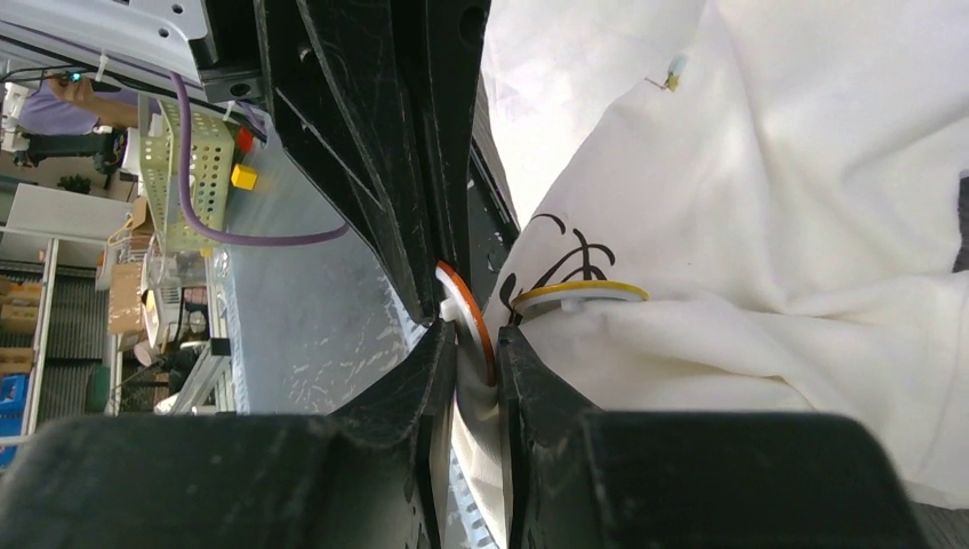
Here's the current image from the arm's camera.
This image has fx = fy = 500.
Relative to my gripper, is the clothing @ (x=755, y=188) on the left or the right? right
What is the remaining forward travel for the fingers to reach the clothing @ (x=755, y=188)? 7.4 centimetres
